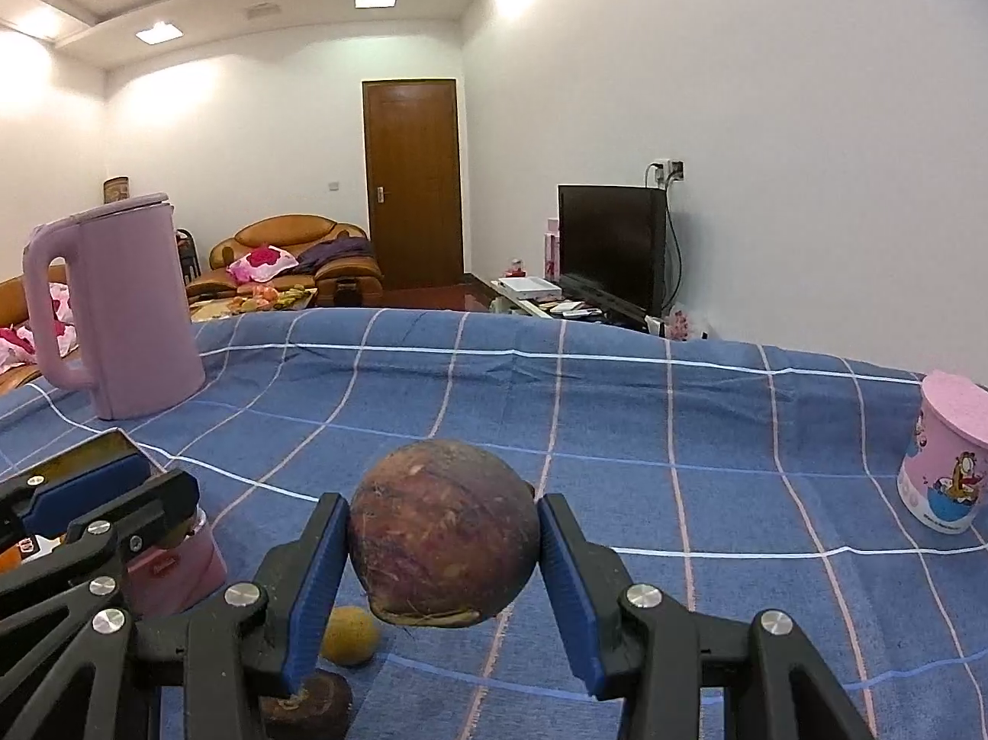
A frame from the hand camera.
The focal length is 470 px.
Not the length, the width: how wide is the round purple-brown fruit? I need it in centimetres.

4.4

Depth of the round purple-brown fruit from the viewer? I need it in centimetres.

9.7

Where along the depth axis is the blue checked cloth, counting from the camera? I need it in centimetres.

27.5

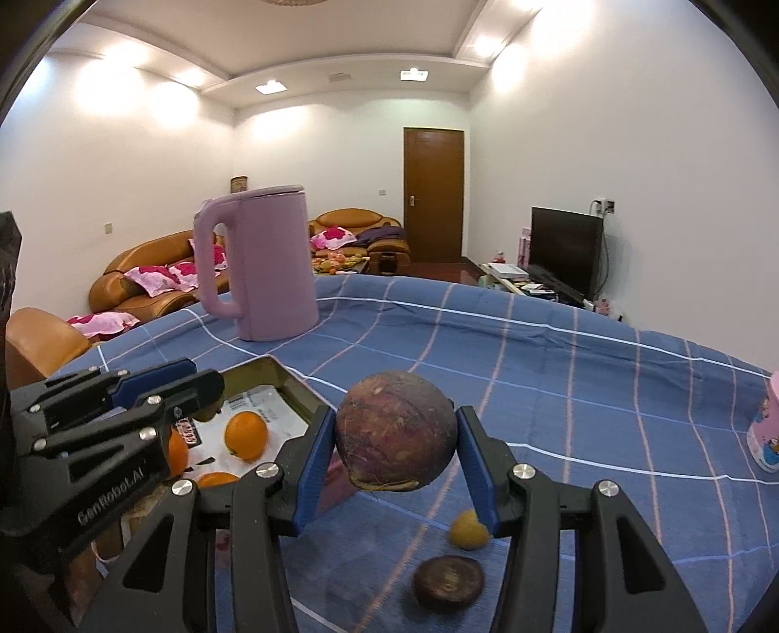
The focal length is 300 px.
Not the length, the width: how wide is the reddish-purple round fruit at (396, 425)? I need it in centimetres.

4.5

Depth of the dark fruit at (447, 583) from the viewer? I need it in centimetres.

10.9

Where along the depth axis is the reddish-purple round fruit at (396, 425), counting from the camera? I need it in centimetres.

9.7

